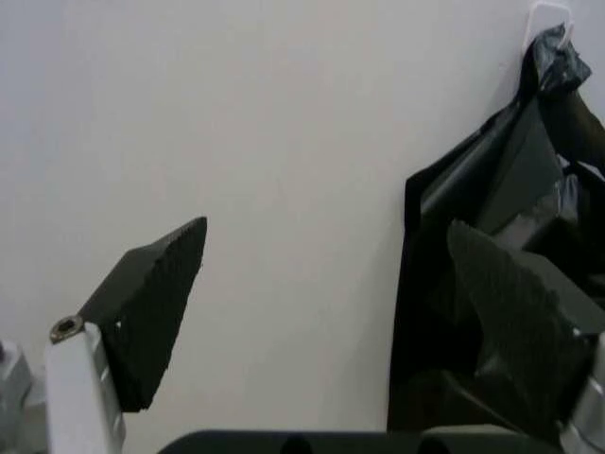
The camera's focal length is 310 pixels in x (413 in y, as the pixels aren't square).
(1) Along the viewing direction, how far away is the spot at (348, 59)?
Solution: It's about 38.6 cm away.
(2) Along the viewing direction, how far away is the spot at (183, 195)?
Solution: It's about 40.3 cm away.
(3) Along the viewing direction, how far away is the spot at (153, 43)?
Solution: It's about 37.6 cm away.
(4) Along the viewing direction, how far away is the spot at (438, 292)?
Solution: It's about 39.1 cm away.
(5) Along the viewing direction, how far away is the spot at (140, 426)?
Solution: It's about 45.0 cm away.
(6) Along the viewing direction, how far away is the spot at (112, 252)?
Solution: It's about 41.1 cm away.
